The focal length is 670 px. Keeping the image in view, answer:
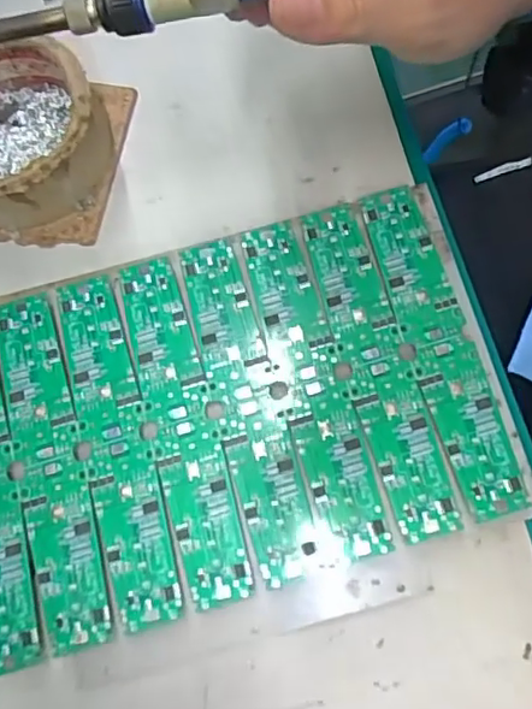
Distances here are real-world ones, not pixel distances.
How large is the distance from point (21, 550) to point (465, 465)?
18.6 centimetres

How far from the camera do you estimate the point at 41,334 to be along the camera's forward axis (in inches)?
12.11

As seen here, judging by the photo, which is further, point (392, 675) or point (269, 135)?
point (269, 135)

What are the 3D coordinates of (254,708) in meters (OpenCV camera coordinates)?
(-0.004, 0.137, 0.279)

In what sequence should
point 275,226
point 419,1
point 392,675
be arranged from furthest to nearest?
1. point 275,226
2. point 392,675
3. point 419,1

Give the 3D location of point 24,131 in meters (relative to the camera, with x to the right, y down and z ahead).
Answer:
(-0.118, -0.110, 0.325)

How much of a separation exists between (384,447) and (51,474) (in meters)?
0.14

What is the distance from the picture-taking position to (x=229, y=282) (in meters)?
0.30

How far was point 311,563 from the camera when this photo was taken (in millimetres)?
281

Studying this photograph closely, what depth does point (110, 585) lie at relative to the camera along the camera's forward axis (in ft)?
0.93

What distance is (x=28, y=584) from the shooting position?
287 millimetres

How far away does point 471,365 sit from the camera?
288 mm

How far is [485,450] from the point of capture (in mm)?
280

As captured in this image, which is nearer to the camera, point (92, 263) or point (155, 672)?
point (155, 672)

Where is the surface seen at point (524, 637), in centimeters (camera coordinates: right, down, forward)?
(10.3, 11.1, 27.5)

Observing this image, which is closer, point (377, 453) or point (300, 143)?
point (377, 453)

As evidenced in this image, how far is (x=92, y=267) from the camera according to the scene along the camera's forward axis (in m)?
0.32

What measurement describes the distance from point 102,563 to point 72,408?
6.5cm

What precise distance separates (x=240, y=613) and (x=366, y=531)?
0.06 meters

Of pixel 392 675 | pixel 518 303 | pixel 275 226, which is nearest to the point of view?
pixel 392 675

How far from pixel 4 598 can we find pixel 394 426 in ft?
0.57

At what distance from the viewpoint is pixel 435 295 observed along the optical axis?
0.29 m

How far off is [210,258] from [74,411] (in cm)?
9.0
